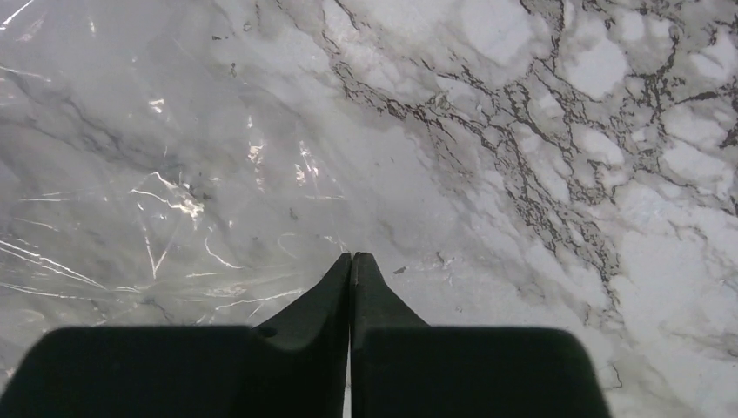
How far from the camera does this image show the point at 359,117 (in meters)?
0.159

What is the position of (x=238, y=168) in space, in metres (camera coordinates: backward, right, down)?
(-0.168, -0.060, -0.020)

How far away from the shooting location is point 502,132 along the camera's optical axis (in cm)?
15.7

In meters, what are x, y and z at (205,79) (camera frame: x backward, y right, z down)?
(-0.158, -0.070, -0.057)

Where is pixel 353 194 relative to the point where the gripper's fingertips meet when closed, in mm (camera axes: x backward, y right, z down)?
(-19, -1, -27)

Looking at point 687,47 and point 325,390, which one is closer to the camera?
point 325,390

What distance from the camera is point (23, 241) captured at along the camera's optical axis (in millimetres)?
185

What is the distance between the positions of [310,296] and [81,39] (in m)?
0.154

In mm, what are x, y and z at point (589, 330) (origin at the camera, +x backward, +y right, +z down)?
(-180, 105, 56)

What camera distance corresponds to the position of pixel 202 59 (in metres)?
0.156

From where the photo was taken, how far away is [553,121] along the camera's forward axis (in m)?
0.155

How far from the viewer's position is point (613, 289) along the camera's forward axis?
173mm

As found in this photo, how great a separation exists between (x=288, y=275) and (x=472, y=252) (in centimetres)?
8.7

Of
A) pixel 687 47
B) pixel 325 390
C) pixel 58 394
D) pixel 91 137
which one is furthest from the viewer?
pixel 91 137

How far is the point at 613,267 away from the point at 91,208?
245 mm

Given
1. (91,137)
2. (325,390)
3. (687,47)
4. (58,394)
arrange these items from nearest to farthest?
(58,394)
(325,390)
(687,47)
(91,137)

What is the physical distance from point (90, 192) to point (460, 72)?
0.578 ft

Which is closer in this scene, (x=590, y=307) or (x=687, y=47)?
(x=687, y=47)

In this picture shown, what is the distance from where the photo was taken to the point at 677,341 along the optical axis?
0.179 metres

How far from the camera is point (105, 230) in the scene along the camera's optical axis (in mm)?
181

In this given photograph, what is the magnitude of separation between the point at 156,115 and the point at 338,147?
0.267 feet

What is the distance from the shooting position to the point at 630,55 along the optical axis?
0.146 meters

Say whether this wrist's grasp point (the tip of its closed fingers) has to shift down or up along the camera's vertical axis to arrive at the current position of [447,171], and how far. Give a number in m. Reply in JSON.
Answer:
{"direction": "up", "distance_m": 0.036}

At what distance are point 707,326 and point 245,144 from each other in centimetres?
22.9

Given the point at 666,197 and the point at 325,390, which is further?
the point at 666,197

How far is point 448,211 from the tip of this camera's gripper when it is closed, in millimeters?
49

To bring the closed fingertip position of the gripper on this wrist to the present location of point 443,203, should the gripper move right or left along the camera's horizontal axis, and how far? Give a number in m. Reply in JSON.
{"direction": "right", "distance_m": 0.039}
